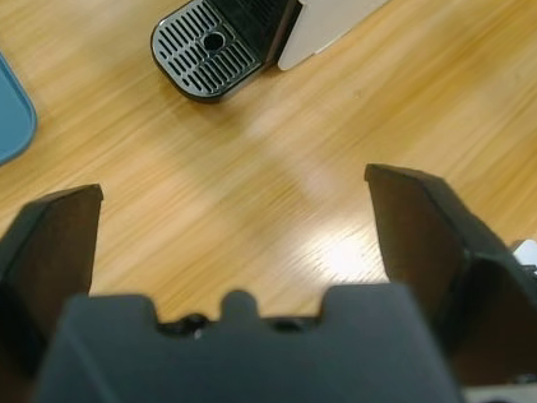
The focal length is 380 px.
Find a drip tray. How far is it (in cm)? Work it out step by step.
Position in the image: (200, 52)
Endpoints: (170, 15), (232, 90)
Size in the image = √((232 - 170)² + (90 - 15)²) = 97 px
Actual size ≈ 8.5 cm
Depth = focal length × actual size / size in the image = 380 × 8.5 / 97 = 33.3 cm
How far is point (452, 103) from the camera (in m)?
0.384
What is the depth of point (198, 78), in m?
0.328
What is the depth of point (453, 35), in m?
0.398
